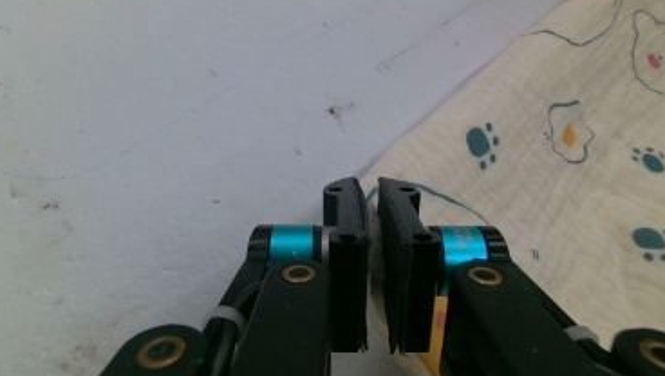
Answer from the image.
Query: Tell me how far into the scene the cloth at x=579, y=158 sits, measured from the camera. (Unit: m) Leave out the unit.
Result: 0.175
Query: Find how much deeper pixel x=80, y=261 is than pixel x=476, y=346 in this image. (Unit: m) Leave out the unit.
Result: 0.067
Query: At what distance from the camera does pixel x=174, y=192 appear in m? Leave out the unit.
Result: 0.146
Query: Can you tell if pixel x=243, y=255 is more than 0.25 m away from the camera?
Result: no
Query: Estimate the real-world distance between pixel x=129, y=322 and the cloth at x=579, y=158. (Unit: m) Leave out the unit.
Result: 0.190
